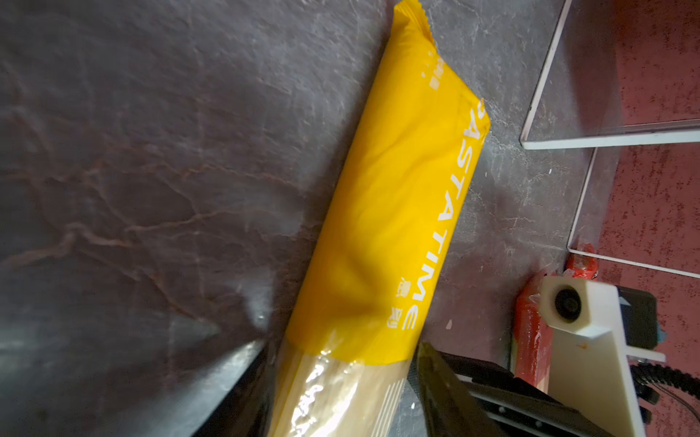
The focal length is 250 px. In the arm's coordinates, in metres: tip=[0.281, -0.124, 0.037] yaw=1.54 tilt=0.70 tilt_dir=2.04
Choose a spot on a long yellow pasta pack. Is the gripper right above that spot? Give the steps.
Long yellow pasta pack: at (365, 295)
Spot straight below the gripper: (336, 349)
Error right in the picture ≈ 0.015 m
Error up in the picture ≈ 0.017 m
Picture right, in the arm's axes = (cos(yaw), sin(yaw)) = (cos(1.54), sin(1.54)) = (0.031, 1.000)
Picture up, in the arm's axes = (-sin(yaw), cos(yaw)) = (-1.000, 0.031)
Move = error right × picture right + error up × picture up = 0.015 × (0.031, 1.000) + 0.017 × (-1.000, 0.031) = (-0.017, 0.016) m
Goal = tip + move = (0.281, -0.124) + (-0.017, 0.016) = (0.264, -0.108) m
Length of the move = √((-0.017)² + 0.016²) = 0.023 m
Lined up (within 0.02 m)? 0.023 ≥ 0.02, so no
